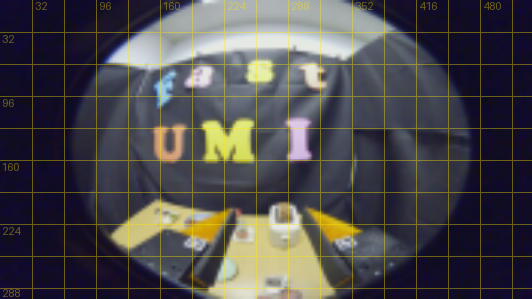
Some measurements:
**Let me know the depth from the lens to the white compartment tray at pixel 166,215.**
About 56.3 cm.

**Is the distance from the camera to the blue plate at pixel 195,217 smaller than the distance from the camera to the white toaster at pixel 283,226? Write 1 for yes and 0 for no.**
0

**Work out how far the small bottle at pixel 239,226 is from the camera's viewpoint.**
About 46.2 cm.

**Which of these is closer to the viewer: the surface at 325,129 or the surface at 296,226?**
The surface at 296,226.

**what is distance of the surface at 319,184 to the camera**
About 86.1 cm.

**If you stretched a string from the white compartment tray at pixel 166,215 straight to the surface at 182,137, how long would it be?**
About 63.5 cm.

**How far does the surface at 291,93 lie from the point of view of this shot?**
About 81.8 cm.

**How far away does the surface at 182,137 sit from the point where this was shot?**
About 79.8 cm.

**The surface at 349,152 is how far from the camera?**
About 81.5 cm.

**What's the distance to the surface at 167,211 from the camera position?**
About 61.1 cm.

